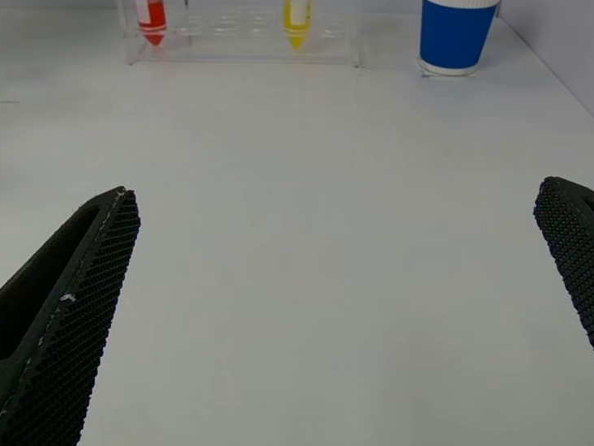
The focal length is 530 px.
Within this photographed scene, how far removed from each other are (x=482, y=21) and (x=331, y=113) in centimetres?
16.9

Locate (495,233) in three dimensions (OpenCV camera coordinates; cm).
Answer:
(12.4, 0.6, 33.1)

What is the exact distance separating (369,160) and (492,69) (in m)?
0.23

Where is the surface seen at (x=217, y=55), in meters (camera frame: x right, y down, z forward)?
(-0.081, -0.171, 0.538)

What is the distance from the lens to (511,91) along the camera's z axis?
493mm

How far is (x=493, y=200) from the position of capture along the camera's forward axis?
357 millimetres

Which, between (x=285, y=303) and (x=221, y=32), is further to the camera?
(x=221, y=32)

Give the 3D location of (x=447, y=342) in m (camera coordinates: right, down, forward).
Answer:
(0.075, 0.060, 0.263)

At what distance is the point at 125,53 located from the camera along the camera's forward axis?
552 mm

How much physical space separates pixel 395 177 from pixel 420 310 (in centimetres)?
12.5

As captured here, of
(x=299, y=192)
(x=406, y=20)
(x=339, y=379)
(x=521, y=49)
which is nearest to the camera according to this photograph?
(x=339, y=379)

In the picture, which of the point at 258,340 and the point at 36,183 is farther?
the point at 36,183

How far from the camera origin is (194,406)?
0.23 metres

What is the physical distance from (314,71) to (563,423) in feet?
1.27

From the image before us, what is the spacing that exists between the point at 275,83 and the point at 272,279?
25.6 cm

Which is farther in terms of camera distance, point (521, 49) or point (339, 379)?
point (521, 49)

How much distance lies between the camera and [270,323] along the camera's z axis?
272 mm

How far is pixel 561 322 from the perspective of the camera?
0.27 m

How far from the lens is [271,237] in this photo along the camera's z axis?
0.33m

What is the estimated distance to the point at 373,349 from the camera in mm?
259

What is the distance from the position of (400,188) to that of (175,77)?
0.857 ft

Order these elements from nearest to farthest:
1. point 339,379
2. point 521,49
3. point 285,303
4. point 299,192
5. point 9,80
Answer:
point 339,379
point 285,303
point 299,192
point 9,80
point 521,49

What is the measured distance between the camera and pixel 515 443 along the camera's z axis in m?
0.22
